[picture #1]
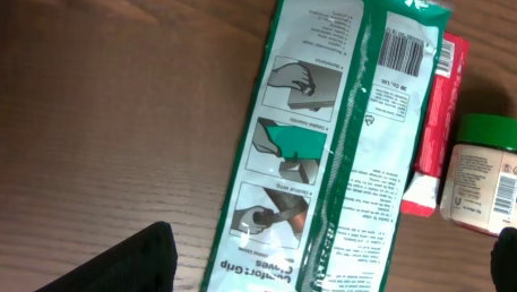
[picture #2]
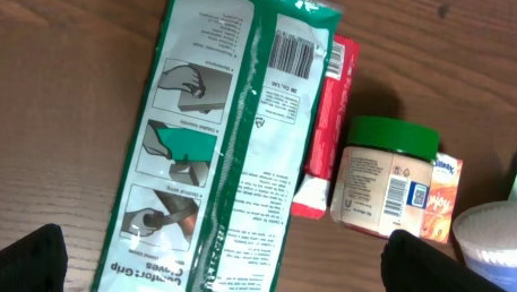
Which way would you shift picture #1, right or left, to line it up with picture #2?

Left.

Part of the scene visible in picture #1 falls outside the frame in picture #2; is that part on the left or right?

Left.

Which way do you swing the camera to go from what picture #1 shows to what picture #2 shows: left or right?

Right.

